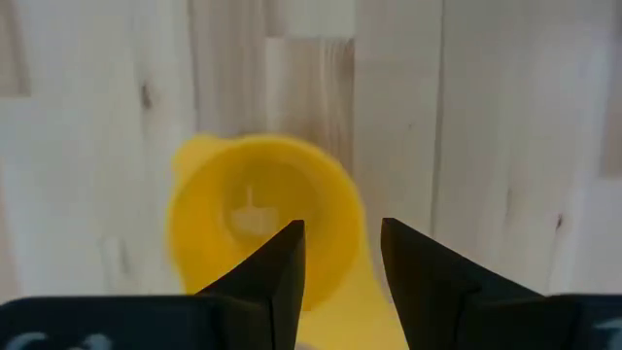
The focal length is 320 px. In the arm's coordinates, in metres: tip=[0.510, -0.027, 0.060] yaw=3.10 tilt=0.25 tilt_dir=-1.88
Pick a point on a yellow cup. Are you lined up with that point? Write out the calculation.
Yellow cup: at (258, 181)
Spot straight below the gripper: (330, 210)
Offset right in the picture ≈ -0.035 m
Offset up in the picture ≈ 0.014 m
Picture right, in the arm's axes = (cos(yaw), sin(yaw)) = (cos(3.10), sin(3.10)) = (-0.999, 0.042)
Picture up, in the arm's axes = (-sin(yaw), cos(yaw)) = (-0.042, -0.999)
Move = offset right × picture right + offset up × picture up = -0.035 × (-0.999, 0.042) + 0.014 × (-0.042, -0.999) = (0.034, -0.015) m
Goal = tip + move = (0.510, -0.027) + (0.034, -0.015) = (0.544, -0.042) m
Distance to move = √(0.034² + (-0.015)²) = 0.037 m
Lined up (within 0.02 m)? 0.037 ≥ 0.02, so no
